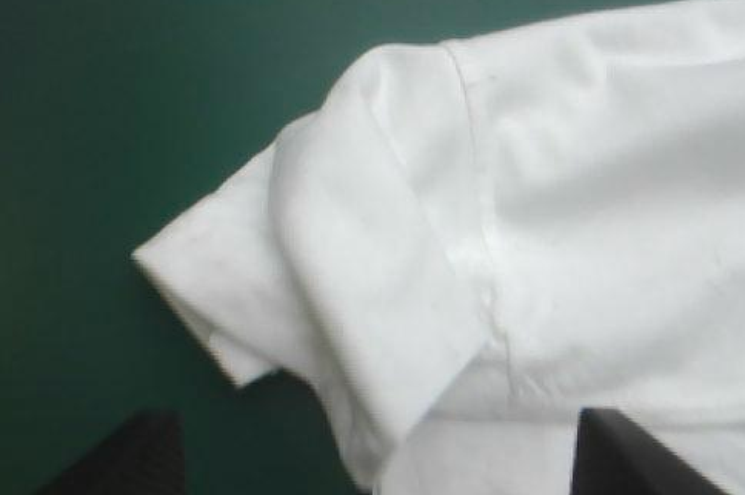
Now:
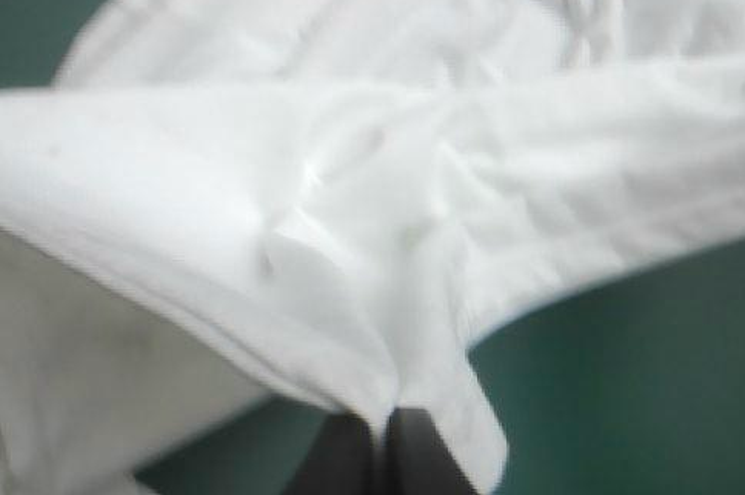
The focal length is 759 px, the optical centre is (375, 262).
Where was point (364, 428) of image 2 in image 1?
on the gripper
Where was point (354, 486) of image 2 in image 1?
on the gripper
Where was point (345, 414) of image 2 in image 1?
on the gripper
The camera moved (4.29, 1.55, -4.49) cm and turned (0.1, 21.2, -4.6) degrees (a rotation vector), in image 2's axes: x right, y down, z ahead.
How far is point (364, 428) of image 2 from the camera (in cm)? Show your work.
Same point in image 1: it moves with the camera, so can't triangulate
Depth by eye ≈ 10.7 cm
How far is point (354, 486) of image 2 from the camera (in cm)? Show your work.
Same point in image 1: it moves with the camera, so can't triangulate
Depth by eye ≈ 9.2 cm
